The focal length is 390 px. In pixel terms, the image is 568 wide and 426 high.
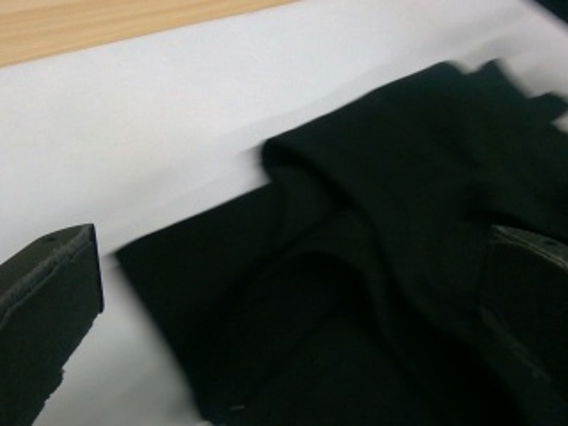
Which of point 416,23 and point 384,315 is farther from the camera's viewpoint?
point 416,23

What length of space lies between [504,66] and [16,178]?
1.387ft

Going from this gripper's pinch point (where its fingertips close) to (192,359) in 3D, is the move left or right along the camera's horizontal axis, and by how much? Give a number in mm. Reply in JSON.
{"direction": "left", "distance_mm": 38}

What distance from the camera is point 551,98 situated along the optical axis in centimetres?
35.4

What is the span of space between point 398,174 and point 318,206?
68 mm

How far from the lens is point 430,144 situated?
278 millimetres

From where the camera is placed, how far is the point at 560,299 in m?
0.07

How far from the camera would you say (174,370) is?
15.0cm

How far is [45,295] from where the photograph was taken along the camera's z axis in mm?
67

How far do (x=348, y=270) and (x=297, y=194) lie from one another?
0.05 meters

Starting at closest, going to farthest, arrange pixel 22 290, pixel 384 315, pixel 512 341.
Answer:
pixel 22 290
pixel 512 341
pixel 384 315

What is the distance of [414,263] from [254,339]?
10.2 cm

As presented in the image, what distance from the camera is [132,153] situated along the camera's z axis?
0.20 metres

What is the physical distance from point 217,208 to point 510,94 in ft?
0.94

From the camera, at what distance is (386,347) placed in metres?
0.18

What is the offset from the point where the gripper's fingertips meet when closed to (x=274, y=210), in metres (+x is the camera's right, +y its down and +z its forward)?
(-0.006, -0.009, 0.089)

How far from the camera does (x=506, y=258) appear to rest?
0.09 m

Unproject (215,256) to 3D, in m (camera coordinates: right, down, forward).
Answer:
(-0.032, 0.020, 0.179)

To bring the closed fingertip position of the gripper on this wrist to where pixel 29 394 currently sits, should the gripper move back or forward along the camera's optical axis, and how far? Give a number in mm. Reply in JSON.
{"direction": "back", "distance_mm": 51}

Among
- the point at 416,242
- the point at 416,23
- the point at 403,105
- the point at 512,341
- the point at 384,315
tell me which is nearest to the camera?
the point at 512,341

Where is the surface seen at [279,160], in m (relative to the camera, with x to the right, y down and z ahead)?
(-0.003, -0.030, 0.223)

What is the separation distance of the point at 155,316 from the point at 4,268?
98 millimetres

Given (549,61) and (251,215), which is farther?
(549,61)

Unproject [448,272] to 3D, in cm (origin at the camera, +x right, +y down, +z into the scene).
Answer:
(9.0, 3.3, 22.1)

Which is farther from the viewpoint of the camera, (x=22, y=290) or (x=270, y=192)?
(x=270, y=192)

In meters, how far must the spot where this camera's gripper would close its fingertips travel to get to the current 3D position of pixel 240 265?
0.07

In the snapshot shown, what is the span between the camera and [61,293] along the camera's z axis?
0.07 m
